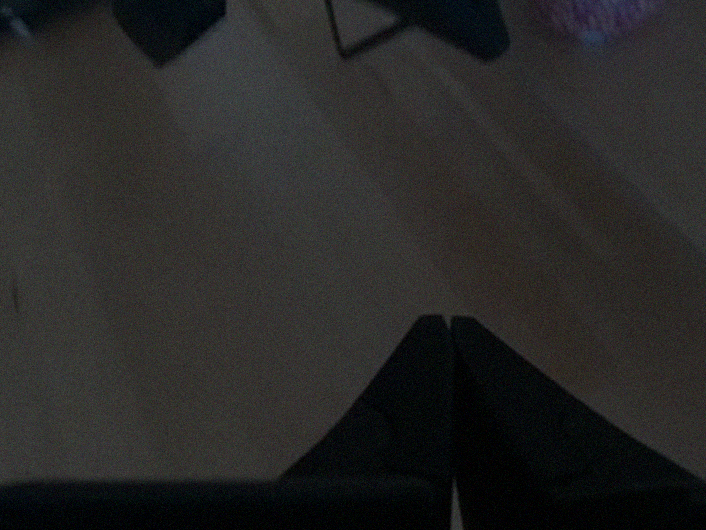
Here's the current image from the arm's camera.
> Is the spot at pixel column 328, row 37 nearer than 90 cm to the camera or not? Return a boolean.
true
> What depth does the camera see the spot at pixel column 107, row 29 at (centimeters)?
57.3 cm.
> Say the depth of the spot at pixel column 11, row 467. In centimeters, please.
About 38.5 cm.
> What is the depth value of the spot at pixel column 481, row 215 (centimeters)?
41.0 cm, roughly.
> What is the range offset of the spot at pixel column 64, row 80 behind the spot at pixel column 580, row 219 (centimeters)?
Something like 15.3 cm.
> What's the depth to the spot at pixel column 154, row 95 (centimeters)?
51.9 cm.
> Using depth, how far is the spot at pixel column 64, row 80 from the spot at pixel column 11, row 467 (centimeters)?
Straight line: 31.4 cm.
